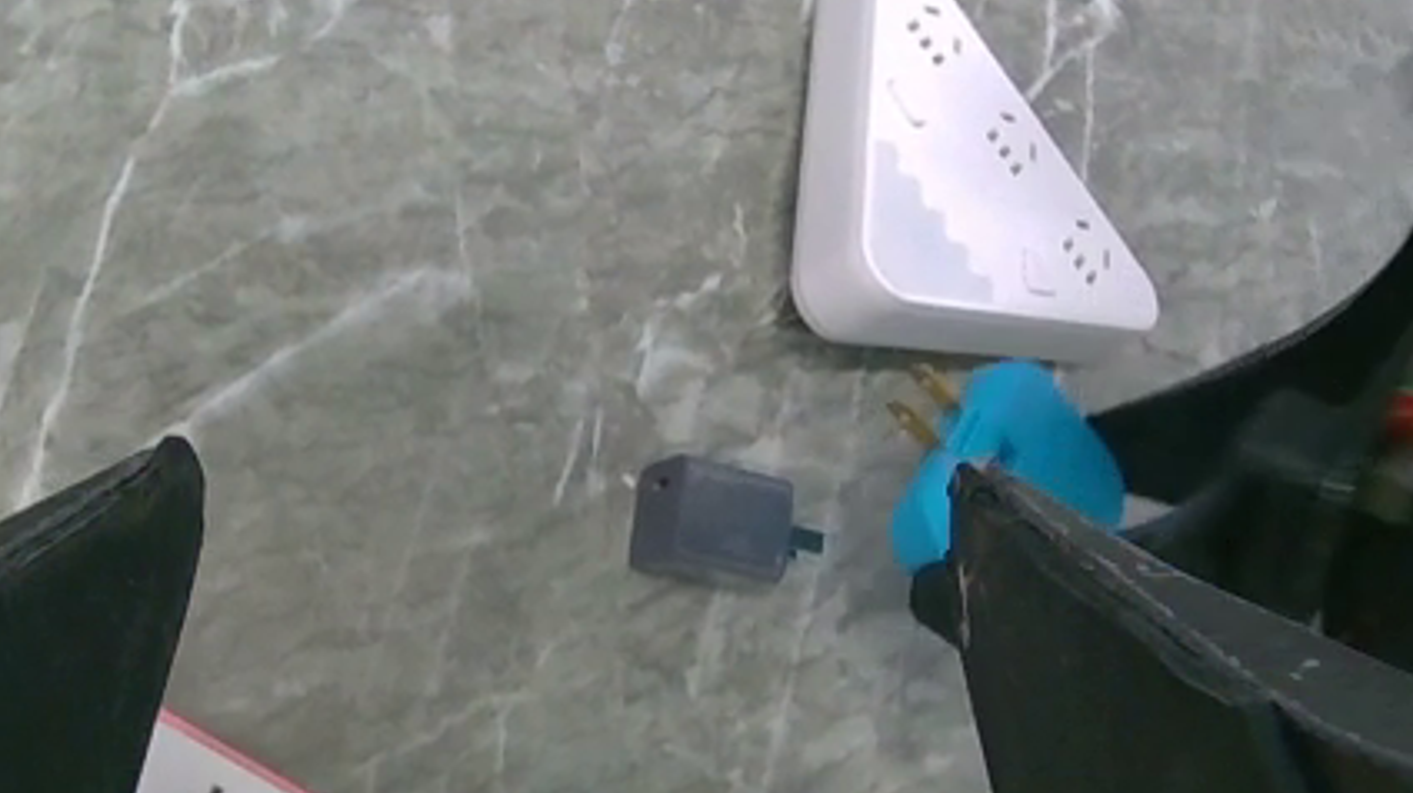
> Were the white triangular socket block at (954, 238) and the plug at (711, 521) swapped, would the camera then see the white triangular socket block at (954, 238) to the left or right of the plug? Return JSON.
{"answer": "left"}
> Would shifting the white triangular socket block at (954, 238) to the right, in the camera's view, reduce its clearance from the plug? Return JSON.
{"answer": "no"}
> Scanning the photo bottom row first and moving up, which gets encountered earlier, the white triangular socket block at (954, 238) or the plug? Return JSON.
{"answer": "the plug"}
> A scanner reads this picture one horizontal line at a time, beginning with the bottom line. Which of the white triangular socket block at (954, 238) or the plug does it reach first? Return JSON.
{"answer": "the plug"}
